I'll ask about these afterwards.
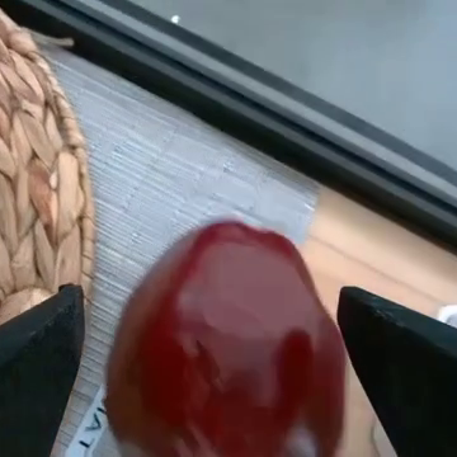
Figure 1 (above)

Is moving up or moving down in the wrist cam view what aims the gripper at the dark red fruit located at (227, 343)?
down
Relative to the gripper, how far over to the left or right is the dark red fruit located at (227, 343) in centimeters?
0.3 cm right
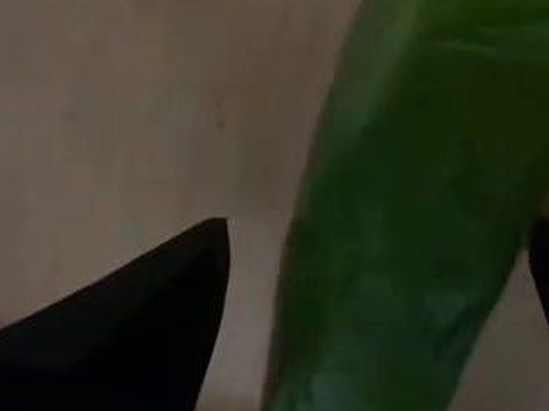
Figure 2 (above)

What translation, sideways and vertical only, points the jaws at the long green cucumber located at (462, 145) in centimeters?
1.2 cm right, then 2.2 cm up
